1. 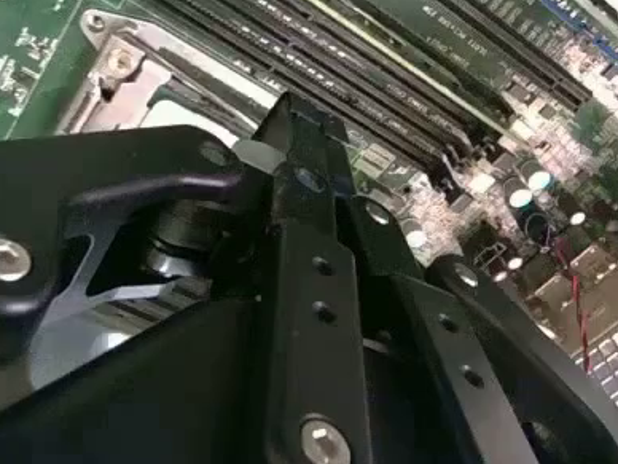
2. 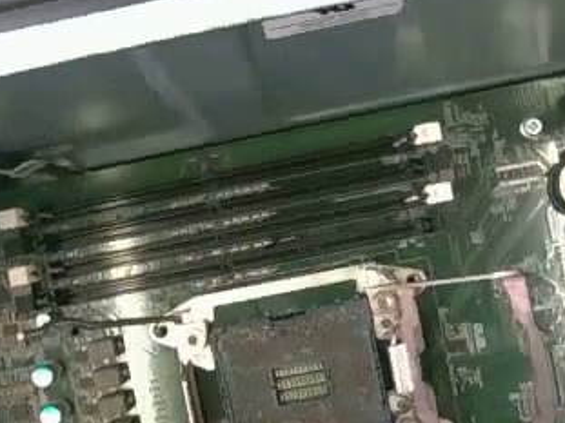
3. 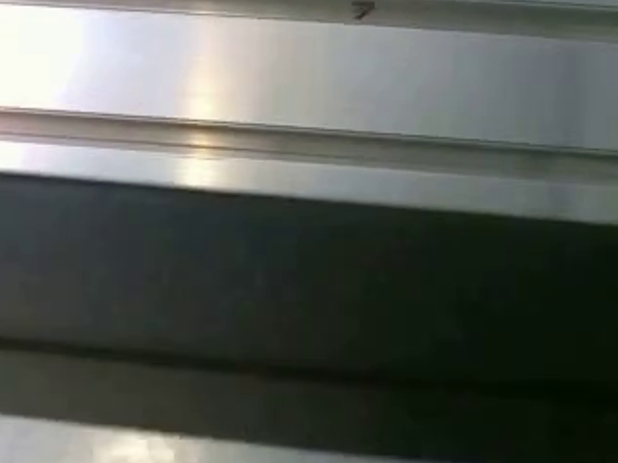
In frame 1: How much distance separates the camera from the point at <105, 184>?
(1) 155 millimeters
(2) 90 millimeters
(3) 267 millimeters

2

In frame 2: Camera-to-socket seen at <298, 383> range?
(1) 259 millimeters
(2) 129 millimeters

1

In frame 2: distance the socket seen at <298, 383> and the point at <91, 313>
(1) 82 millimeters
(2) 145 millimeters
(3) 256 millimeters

1

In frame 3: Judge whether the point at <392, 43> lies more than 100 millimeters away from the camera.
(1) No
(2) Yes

2

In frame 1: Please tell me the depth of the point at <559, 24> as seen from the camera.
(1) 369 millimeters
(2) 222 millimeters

2

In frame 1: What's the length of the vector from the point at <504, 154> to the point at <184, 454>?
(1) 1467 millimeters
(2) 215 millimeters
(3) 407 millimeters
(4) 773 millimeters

2

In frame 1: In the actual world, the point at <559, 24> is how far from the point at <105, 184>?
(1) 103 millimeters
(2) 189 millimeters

2

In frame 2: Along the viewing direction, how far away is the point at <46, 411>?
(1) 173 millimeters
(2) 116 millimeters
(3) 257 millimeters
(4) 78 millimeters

3

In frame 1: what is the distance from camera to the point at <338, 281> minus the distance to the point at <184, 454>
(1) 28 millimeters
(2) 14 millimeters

1

